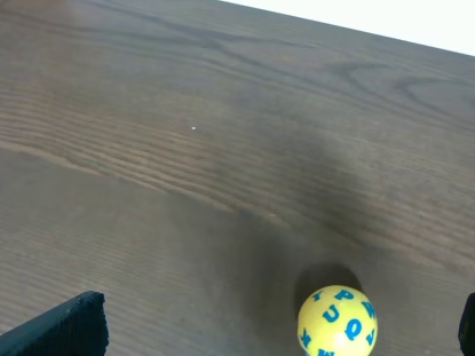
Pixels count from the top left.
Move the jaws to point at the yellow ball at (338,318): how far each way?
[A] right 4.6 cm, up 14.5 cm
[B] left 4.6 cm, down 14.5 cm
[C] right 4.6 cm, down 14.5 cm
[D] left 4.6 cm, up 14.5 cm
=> [C]
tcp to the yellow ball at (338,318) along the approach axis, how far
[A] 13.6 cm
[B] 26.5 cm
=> [A]
